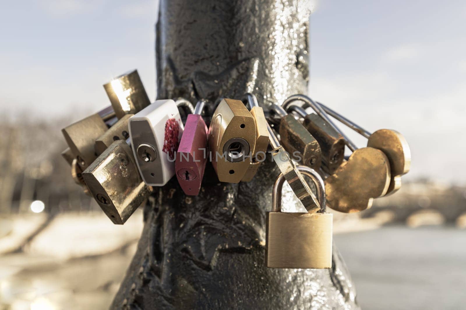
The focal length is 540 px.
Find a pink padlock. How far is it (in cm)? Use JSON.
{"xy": [192, 152], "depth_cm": 33.0}
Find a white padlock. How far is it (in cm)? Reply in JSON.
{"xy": [156, 140], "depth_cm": 33.2}
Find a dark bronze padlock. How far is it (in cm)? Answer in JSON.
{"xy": [298, 231], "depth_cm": 33.8}
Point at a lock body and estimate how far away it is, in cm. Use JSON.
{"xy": [231, 139], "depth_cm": 32.1}
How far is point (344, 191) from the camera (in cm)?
36.7
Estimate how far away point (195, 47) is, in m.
0.415
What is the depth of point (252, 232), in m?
0.376
